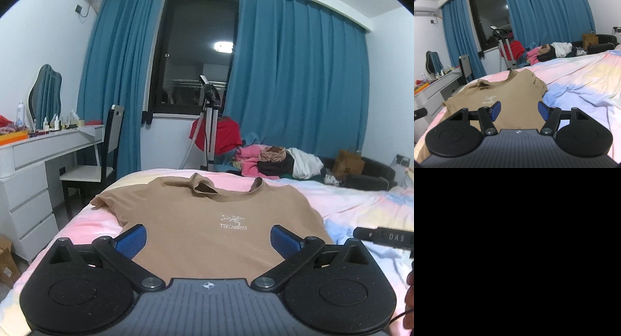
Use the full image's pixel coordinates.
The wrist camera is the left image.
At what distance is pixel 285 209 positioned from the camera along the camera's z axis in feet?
1.62

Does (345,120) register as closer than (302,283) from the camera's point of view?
No

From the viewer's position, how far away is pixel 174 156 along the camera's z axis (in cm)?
186.3

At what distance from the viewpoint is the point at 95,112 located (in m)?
1.65

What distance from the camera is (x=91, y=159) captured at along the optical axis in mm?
1737

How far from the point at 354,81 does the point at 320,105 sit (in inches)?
24.98

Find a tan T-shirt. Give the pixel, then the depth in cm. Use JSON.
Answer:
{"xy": [204, 222], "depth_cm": 44.0}

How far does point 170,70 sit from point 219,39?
62.2 centimetres

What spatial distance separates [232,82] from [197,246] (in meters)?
1.60

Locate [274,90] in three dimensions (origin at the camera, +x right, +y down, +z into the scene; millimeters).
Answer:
(612, -830, 1599)

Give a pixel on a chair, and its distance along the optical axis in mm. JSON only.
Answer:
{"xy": [104, 155], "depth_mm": 1243}

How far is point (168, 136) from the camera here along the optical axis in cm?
181.9

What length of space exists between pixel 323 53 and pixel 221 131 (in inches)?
56.37

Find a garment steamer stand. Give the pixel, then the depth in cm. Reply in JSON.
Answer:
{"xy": [209, 129], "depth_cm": 124.0}

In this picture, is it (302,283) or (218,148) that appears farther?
(218,148)

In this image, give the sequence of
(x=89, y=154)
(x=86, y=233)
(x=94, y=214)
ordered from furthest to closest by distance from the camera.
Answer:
(x=89, y=154)
(x=94, y=214)
(x=86, y=233)

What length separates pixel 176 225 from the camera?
0.42m

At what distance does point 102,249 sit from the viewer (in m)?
0.08

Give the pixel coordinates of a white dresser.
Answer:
[39, 160]

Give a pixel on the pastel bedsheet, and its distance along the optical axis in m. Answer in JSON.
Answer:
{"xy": [362, 207], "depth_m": 0.586}

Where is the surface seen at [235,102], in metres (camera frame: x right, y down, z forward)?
(0.236, -0.697, 1.645)

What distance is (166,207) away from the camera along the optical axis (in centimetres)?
47.1
